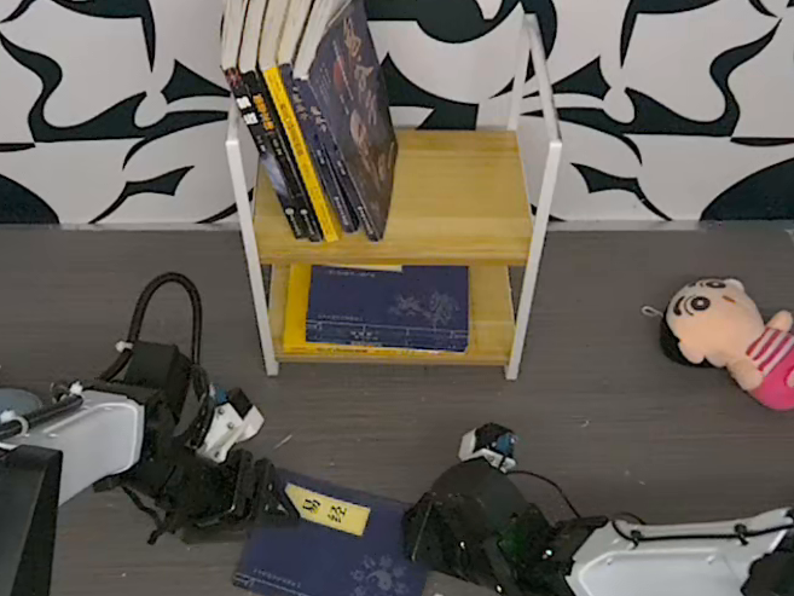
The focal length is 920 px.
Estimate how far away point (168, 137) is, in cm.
117.9
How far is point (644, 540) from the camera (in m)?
0.627
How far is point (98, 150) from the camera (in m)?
1.195
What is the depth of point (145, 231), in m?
1.228
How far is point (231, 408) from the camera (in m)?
0.917
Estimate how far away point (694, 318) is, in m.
1.053
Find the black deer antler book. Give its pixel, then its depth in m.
(287, 161), 0.860 m
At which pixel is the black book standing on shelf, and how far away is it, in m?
(239, 81), 0.798 m
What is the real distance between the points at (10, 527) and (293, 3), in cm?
56.1
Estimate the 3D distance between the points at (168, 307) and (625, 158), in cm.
66.8
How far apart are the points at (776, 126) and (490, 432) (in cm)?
62.0
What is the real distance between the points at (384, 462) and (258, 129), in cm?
39.3
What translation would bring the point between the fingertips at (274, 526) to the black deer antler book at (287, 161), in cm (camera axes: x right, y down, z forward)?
1.7, -35.8, -7.0
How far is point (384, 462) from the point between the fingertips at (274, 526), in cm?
15.0
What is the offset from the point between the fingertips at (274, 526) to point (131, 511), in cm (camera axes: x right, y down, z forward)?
-11.6, -4.1, -12.8
